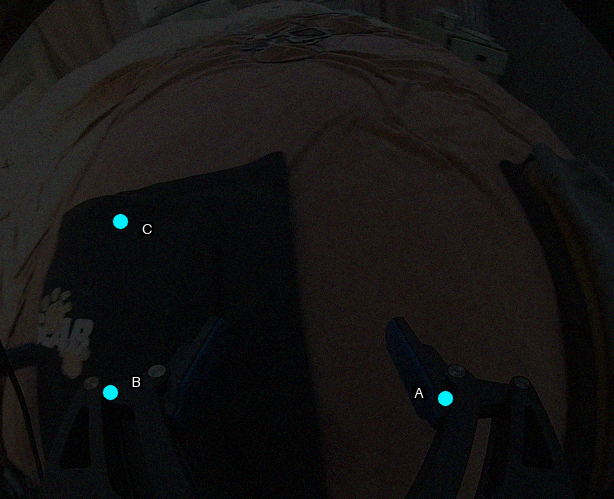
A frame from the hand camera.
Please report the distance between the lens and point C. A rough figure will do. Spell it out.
seven inches
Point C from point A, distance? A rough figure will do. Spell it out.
ten inches
